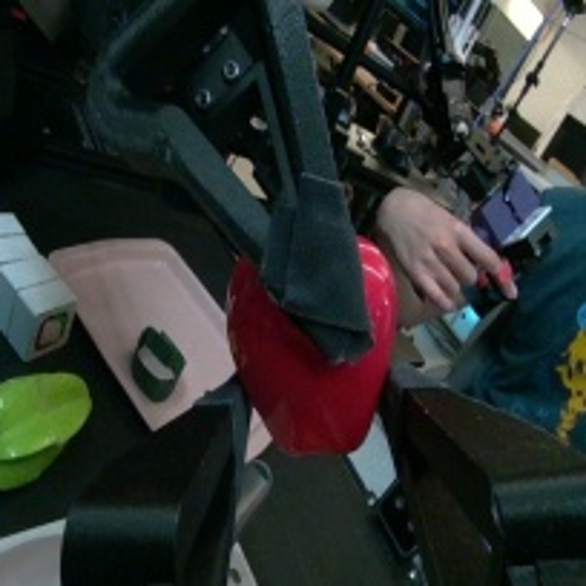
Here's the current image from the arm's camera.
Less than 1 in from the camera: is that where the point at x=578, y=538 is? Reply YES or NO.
NO

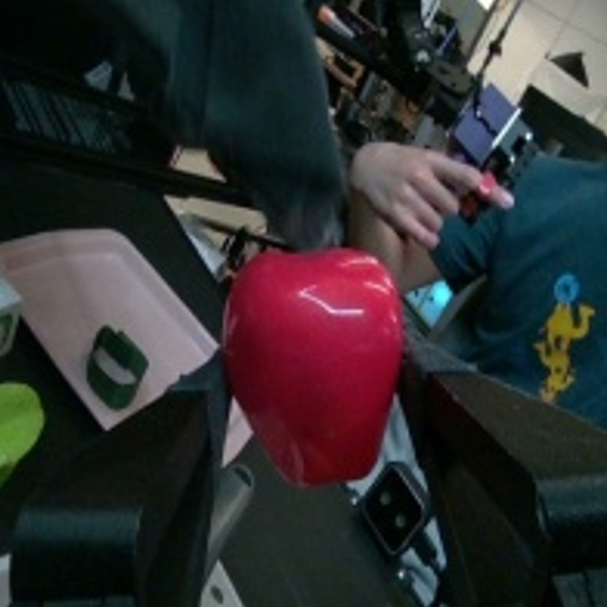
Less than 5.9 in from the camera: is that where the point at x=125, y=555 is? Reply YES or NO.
YES

